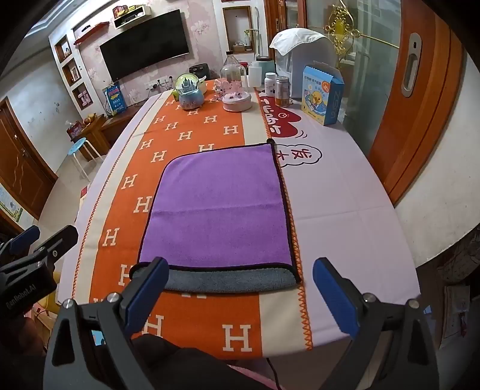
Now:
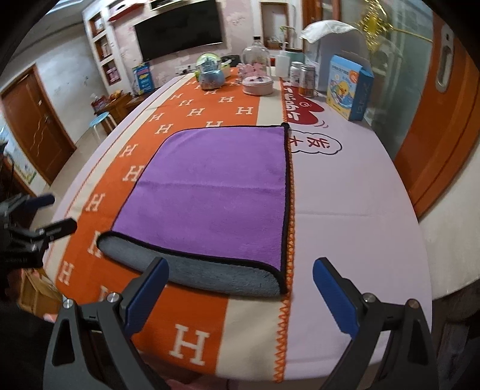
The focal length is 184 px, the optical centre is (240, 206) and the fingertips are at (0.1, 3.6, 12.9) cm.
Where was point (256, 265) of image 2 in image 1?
[275, 265]
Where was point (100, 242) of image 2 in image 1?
[133, 274]
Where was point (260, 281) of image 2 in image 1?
[281, 276]
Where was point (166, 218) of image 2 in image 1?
[191, 242]
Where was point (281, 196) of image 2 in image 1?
[280, 208]
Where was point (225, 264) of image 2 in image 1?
[252, 269]
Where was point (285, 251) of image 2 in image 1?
[292, 251]
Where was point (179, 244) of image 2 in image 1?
[209, 261]
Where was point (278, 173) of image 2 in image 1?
[274, 189]
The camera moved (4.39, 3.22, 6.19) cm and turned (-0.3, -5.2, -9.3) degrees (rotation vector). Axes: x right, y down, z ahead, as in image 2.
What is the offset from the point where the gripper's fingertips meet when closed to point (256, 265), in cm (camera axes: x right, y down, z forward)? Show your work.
Match in image 1: (275, 265)
Lens distortion: small
Without the rotation = (275, 265) rotated by (0.3, 5.2, 9.3) degrees = (282, 271)
Shift in x = 282 - 256 = 26 px
Pixels from centre = 282 - 240 = 42 px
Depth = (focal length × move right - pixels from centre × move ahead) / shift = (184 × 4.39 - 42 × 6.19) / 26 = (807.76 - 259.98) / 26 = 547.78 / 26 = 21.1 cm
Right of the camera ≈ 1.9 cm
Down from the camera ≈ 7.0 cm
Offset = (right, down, depth) - fingertips = (1.9, 7.0, 21.1) - (0.1, 3.6, 12.9) = (1.8, 3.4, 8.2) cm
Between the fingers? no
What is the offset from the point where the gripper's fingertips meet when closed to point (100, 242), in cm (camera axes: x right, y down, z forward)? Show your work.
Match in image 1: (133, 274)
Lens distortion: too large to triangulate
Estimated depth ≈ 23.2 cm
Right of the camera ≈ -23.0 cm
Down from the camera ≈ 6.0 cm
Offset = (right, down, depth) - fingertips = (-23.0, 6.0, 23.2) - (0.1, 3.6, 12.9) = (-23.1, 2.4, 10.3) cm
Between the fingers? no
